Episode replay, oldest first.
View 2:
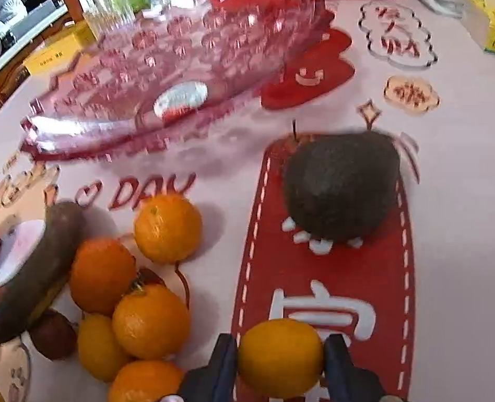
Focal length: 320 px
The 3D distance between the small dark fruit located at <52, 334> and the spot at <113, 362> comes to 0.050 meters.
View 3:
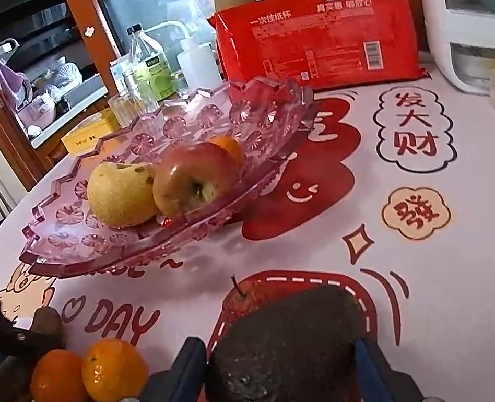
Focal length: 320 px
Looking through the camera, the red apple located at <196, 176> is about 0.223 meters away.
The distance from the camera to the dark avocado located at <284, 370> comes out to 0.096 meters.
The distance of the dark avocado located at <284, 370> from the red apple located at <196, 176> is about 0.155 meters.
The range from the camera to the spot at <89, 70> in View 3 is 1.842 meters.
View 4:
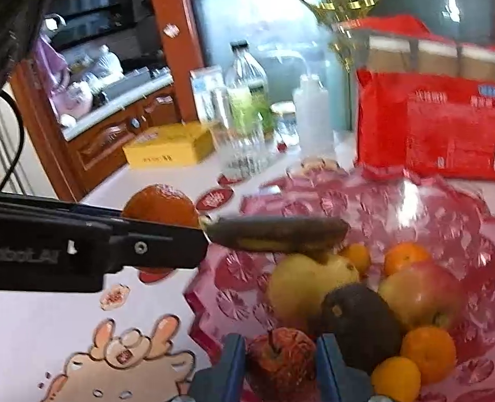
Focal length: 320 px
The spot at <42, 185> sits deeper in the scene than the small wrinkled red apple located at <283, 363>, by 1.149 meters.
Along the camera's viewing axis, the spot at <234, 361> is 0.097 meters out.
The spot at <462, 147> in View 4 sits 0.367 meters from the camera.
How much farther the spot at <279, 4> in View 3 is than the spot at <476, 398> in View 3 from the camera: 0.277 meters.
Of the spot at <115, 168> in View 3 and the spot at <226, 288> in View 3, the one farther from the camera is the spot at <115, 168> in View 3.
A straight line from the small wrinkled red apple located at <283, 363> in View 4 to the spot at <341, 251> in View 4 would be 0.185 meters long.
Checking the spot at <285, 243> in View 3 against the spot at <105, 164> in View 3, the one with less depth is the spot at <285, 243> in View 3.
